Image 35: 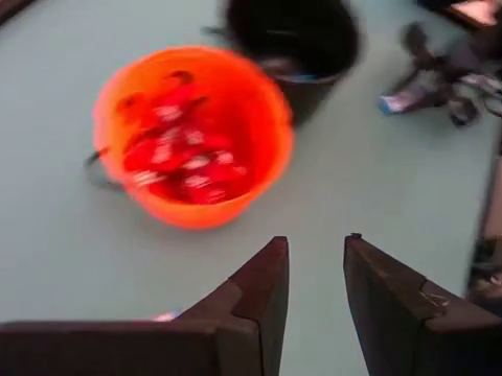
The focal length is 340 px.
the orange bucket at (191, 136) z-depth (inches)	16.0
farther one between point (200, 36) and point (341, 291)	point (200, 36)
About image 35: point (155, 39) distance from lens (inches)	20.7
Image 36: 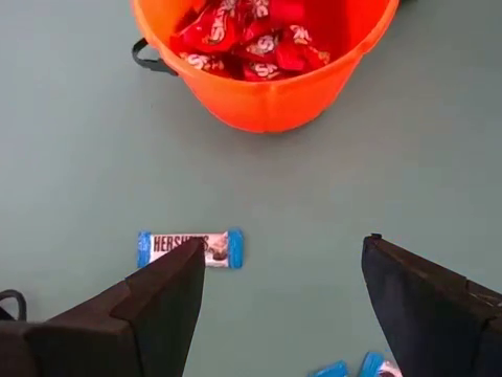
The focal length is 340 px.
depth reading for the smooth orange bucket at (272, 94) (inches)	7.9
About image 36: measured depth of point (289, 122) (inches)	11.1
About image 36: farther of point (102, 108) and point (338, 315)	point (102, 108)
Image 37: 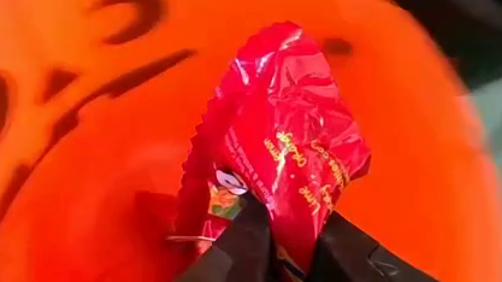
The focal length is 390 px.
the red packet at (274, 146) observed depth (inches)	3.5
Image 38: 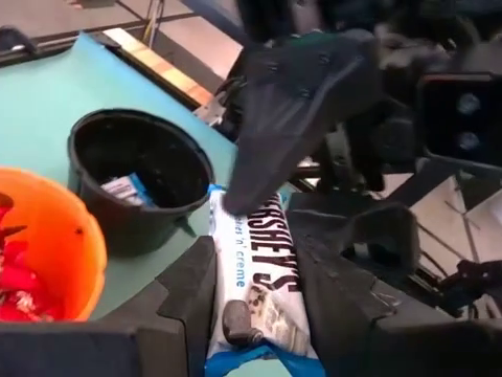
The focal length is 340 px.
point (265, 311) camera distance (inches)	3.7
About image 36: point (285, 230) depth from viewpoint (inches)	12.4
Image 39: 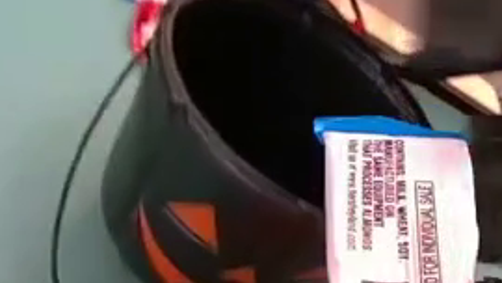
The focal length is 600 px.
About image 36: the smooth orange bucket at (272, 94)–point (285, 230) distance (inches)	5.9
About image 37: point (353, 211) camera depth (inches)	6.2
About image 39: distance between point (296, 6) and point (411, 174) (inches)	11.9
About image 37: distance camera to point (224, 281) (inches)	2.4
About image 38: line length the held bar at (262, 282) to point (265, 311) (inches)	0.4
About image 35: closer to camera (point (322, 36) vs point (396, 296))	point (396, 296)
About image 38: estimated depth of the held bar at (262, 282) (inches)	4.0
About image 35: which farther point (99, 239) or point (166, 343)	point (99, 239)
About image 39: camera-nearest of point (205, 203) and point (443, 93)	point (205, 203)
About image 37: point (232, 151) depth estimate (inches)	3.7
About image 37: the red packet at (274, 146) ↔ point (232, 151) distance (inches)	0.4
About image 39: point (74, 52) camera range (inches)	18.1
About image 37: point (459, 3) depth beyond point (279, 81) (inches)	2.8
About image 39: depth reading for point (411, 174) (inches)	4.5
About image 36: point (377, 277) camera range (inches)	3.7
